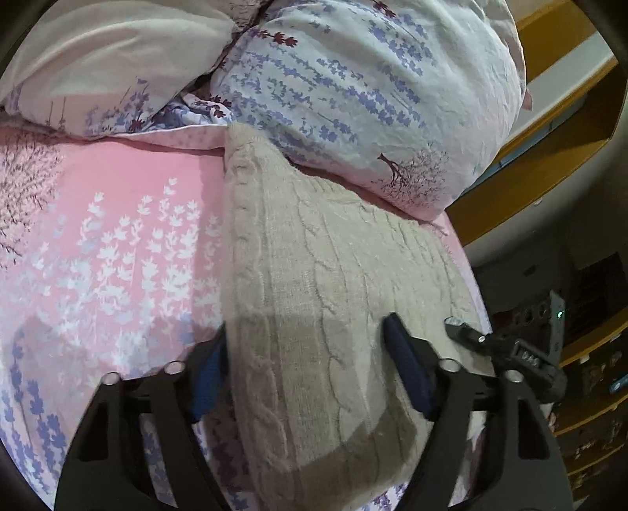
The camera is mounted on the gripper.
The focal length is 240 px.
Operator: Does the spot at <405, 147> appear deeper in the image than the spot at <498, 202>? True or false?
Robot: false
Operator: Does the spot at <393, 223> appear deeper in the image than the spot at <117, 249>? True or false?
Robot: true
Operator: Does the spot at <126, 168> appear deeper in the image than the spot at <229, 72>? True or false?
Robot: false
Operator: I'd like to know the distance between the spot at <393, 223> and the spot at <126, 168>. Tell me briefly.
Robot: 20.9cm
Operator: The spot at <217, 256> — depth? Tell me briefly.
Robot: I'd estimate 13.2cm.
